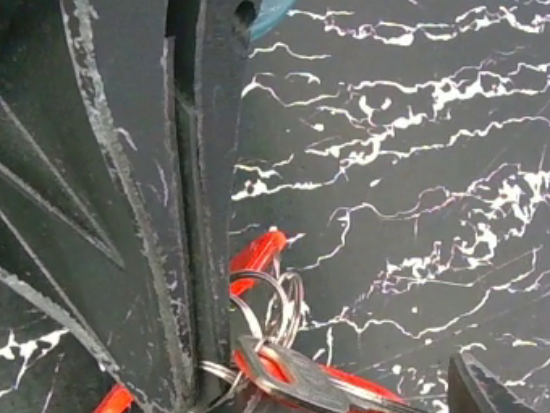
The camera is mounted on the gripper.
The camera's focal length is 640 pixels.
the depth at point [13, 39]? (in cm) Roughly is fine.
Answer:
Around 12 centimeters.
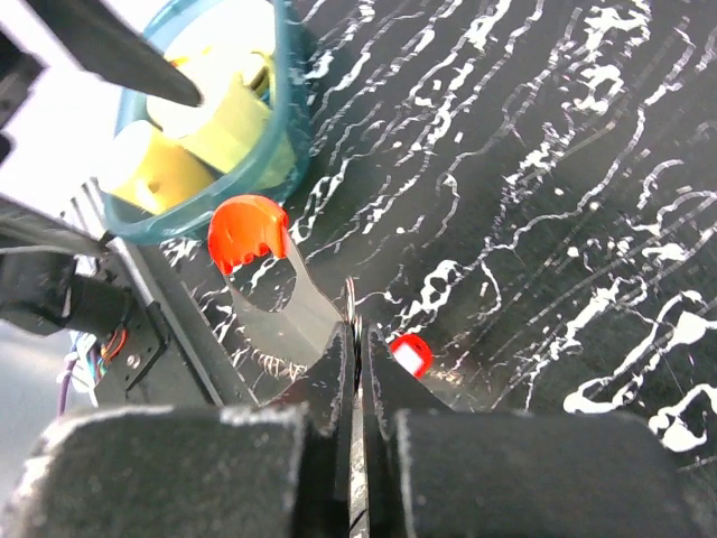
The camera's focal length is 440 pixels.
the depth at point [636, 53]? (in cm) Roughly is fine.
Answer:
Around 32 centimeters.
